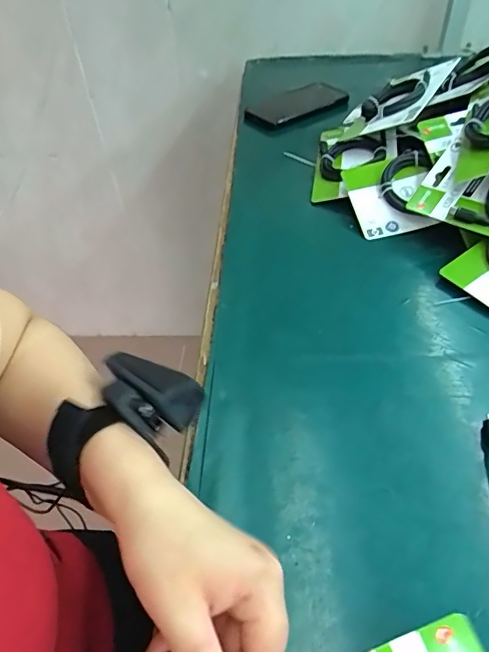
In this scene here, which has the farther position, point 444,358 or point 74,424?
point 444,358

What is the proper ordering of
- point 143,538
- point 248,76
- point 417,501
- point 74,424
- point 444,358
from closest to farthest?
point 143,538, point 74,424, point 417,501, point 444,358, point 248,76

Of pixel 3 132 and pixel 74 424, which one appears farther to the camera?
pixel 3 132

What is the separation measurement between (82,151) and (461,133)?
0.969 m

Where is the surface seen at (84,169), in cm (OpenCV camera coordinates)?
(-40.0, -37.0, 127.5)

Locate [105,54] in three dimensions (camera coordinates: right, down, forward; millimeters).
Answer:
(-288, -544, 1108)

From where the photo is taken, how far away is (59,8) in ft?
3.515

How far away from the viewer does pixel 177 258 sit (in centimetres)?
135.1

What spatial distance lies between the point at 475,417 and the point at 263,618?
23.1cm

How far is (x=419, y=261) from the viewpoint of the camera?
0.498 meters

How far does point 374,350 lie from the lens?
1.321 ft

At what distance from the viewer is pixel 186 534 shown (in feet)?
0.688

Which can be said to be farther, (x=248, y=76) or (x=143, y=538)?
(x=248, y=76)

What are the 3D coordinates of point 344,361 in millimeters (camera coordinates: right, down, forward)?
(84, 34, 391)

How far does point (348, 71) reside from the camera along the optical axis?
89.5 cm

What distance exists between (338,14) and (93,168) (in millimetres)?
663

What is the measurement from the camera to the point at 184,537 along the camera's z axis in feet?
0.683

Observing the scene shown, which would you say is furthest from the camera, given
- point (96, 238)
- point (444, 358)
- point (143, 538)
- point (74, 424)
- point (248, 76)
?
point (96, 238)

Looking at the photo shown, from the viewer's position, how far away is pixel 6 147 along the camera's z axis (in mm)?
1281

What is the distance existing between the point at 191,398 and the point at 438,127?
0.471 m

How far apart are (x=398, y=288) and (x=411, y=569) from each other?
0.277 metres

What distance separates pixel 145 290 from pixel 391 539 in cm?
123.1

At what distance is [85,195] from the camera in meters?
1.321
